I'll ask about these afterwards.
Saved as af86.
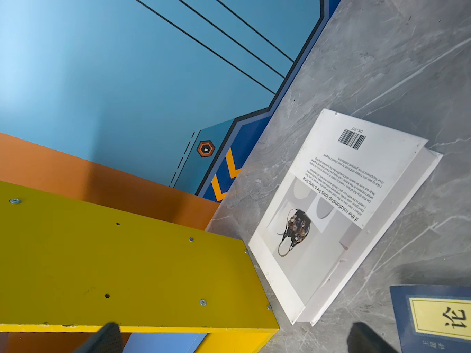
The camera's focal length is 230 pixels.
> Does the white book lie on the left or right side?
right
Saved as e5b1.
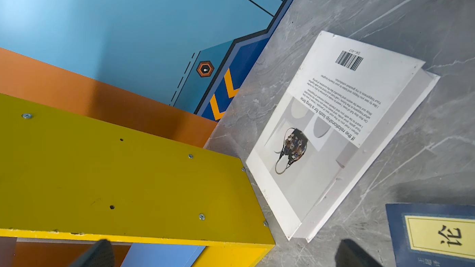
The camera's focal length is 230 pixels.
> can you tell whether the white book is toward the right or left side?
right
